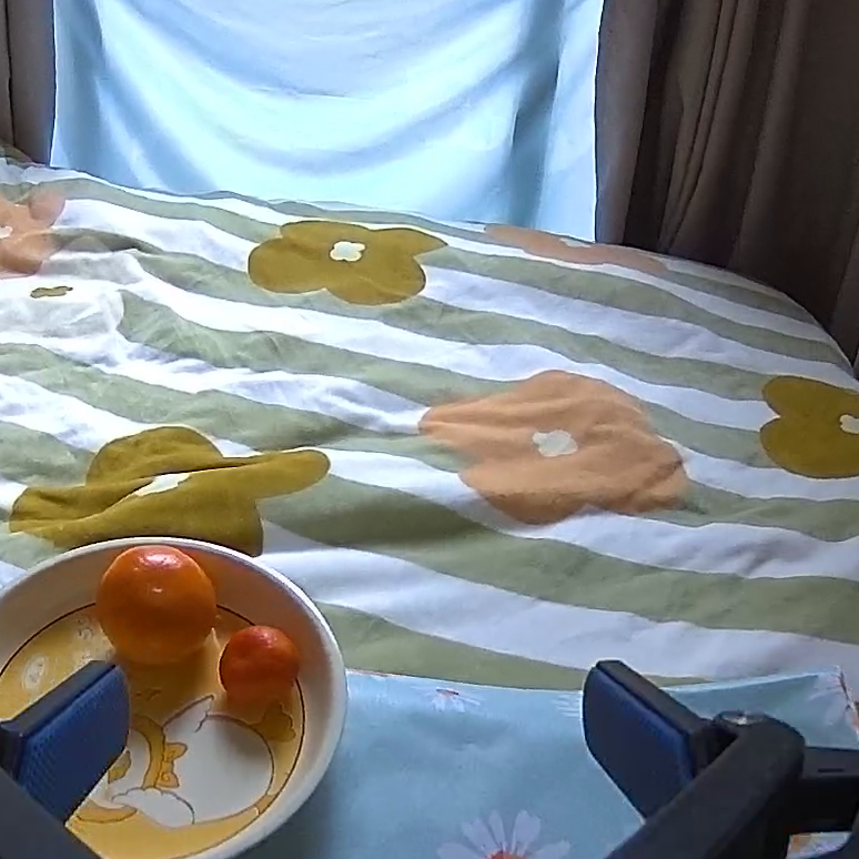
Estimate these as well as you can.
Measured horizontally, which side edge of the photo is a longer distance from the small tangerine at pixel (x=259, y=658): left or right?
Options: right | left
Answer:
right
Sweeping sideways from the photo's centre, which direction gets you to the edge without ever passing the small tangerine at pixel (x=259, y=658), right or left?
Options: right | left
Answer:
right
